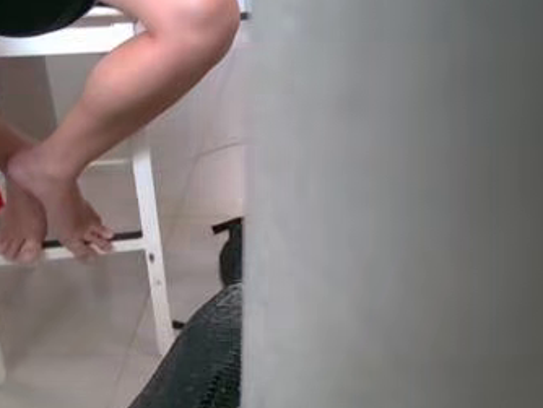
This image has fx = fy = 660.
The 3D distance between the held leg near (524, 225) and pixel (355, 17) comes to 20mm.
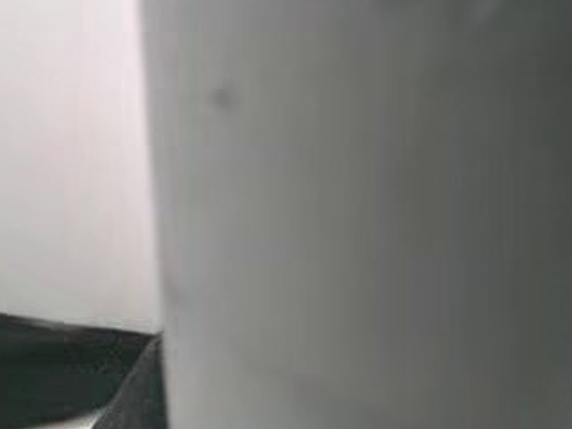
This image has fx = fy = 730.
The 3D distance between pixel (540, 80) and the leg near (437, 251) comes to 12mm.
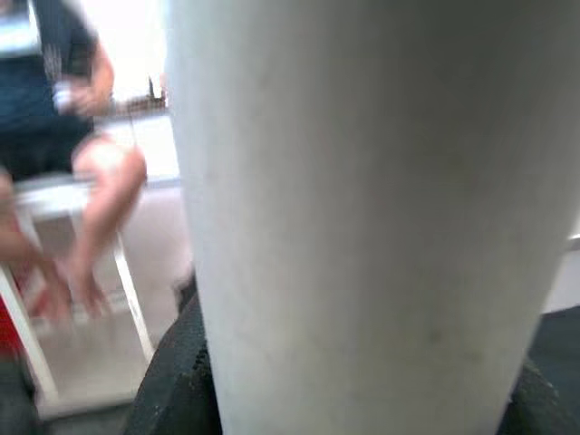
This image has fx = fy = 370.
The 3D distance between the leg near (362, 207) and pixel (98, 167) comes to 1024mm.
